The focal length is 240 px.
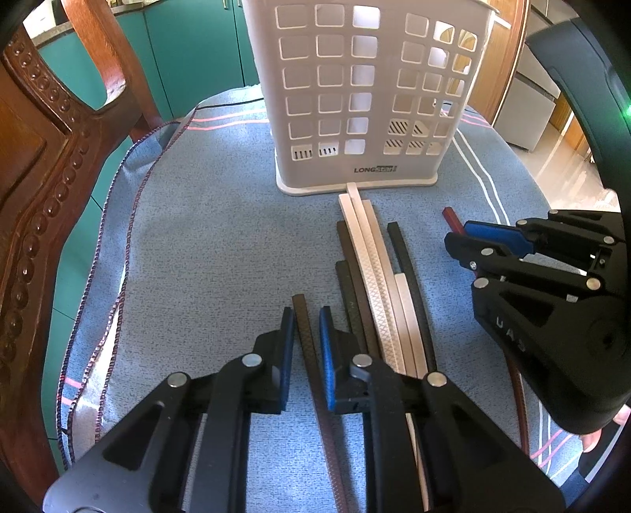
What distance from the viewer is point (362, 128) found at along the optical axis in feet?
0.427

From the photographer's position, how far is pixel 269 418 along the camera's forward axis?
97 mm

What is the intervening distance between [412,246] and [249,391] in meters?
0.126

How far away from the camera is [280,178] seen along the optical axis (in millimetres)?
175

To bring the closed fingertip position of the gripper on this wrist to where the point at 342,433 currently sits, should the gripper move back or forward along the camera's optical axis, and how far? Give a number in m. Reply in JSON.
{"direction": "back", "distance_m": 0.037}

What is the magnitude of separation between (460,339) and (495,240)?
6.3cm

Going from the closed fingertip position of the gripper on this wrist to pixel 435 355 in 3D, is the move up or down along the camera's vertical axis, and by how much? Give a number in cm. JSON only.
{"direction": "down", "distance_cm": 2.0}

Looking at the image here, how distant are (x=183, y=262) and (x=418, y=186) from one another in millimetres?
176

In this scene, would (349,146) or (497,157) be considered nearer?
(349,146)

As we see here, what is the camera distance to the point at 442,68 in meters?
0.089

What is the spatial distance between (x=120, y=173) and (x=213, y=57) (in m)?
1.063

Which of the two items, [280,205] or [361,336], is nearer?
[361,336]

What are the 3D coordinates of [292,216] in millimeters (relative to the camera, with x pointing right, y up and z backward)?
(-8, 26, -160)

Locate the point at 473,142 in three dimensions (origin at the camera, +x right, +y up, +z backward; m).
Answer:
(0.175, 0.117, -0.187)

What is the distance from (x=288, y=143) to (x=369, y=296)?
0.330 feet

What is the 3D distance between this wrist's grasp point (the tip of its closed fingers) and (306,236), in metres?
0.050

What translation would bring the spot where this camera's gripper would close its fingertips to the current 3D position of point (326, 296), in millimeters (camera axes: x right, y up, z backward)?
(12, 12, 0)

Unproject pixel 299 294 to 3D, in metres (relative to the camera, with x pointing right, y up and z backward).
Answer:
(-0.003, -0.022, -0.130)

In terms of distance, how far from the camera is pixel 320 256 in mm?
144

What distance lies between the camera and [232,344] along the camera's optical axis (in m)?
0.116

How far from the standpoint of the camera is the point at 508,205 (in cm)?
15.2

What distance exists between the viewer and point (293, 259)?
14.3 cm

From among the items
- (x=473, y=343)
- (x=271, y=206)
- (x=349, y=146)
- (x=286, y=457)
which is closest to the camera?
(x=286, y=457)

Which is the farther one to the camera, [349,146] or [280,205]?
[280,205]

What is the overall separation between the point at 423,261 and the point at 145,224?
18.9 cm

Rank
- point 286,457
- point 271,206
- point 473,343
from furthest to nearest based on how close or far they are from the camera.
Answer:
point 271,206, point 473,343, point 286,457

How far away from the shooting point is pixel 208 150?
0.614 feet
